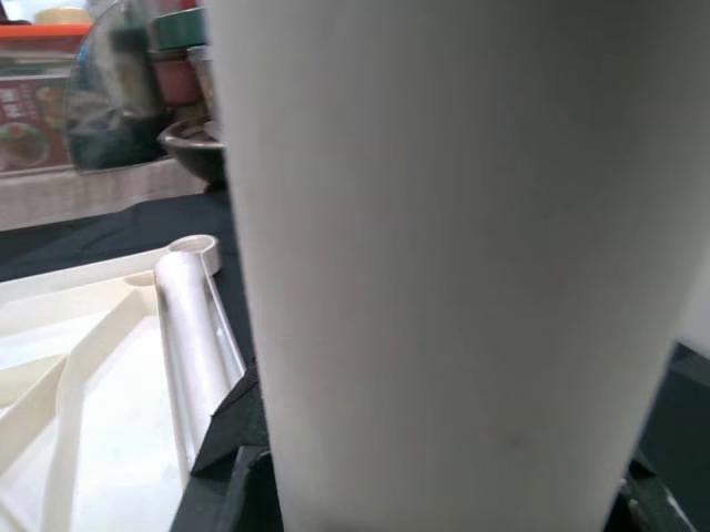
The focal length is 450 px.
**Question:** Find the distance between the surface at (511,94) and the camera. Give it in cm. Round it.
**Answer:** 4 cm

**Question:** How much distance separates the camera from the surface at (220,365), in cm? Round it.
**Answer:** 33 cm

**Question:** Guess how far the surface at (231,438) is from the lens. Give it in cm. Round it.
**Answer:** 7 cm

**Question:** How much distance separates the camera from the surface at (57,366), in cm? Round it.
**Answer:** 34 cm

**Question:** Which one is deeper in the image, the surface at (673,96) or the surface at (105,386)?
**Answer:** The surface at (105,386)

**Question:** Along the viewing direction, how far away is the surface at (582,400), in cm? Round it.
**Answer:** 5 cm

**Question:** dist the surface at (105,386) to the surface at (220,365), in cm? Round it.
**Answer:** 9 cm

